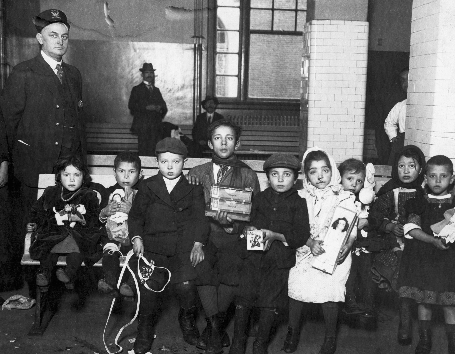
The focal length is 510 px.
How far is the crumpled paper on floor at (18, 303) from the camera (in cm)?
407.8
